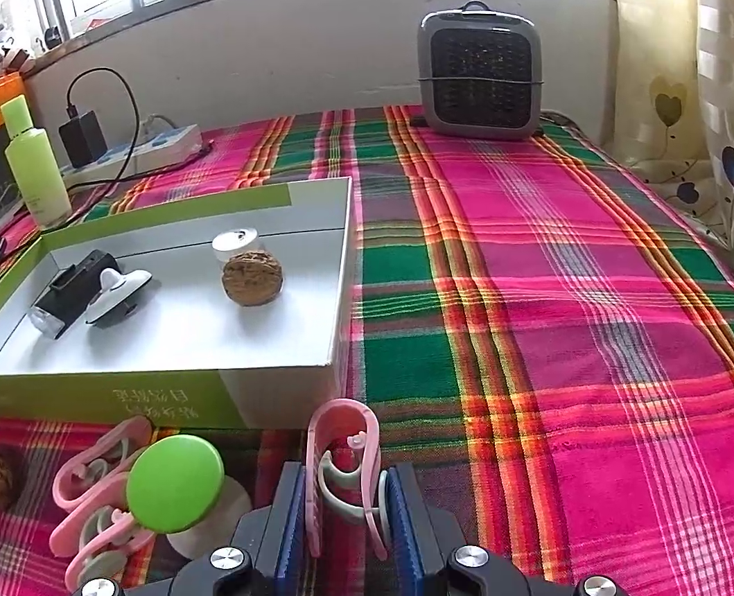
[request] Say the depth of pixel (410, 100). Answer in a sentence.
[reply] The depth is 58.9cm.
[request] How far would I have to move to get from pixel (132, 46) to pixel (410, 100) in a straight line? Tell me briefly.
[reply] About 43.7cm, straight-line.
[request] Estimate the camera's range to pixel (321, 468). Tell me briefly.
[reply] About 11.9cm from the camera.
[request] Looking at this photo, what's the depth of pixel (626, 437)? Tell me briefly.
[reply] Roughly 13.7cm.
